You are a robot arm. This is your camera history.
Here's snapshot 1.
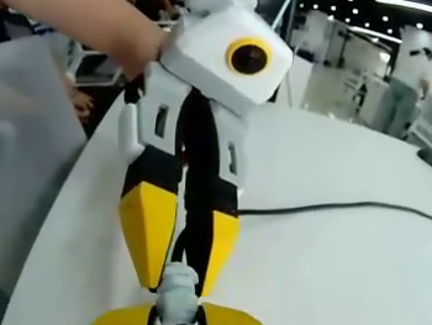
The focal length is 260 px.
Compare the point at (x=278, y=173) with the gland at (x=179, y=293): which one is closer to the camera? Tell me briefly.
Going with the gland at (x=179, y=293).
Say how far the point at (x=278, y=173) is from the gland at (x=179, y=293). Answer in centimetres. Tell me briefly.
Roughly 28.7 cm.
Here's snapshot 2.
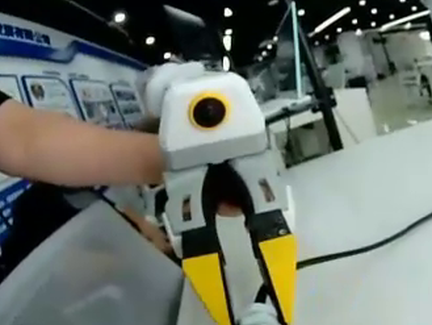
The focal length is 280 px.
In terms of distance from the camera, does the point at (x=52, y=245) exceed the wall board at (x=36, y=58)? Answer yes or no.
no
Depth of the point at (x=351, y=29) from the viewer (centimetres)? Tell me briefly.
The depth is 480.7 cm.
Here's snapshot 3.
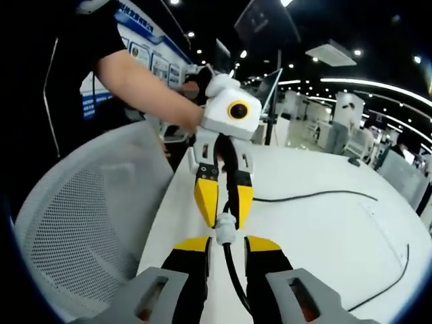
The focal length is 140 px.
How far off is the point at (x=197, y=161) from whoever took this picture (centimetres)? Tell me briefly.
The depth is 16.8 cm.
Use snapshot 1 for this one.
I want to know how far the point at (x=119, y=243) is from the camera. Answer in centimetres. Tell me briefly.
Looks like 20.8 cm.
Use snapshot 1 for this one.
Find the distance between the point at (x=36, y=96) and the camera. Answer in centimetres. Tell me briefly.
I'd estimate 25.2 cm.
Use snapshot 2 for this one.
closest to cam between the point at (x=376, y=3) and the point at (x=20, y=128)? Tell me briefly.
The point at (x=20, y=128) is nearer.
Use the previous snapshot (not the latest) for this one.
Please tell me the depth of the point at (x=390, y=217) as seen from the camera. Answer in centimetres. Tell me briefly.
Roughly 30.3 cm.
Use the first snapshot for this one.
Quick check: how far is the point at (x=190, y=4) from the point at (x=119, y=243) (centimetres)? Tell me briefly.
Close to 19.7 cm.
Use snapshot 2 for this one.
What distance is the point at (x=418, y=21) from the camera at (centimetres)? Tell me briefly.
Its depth is about 383.1 cm.
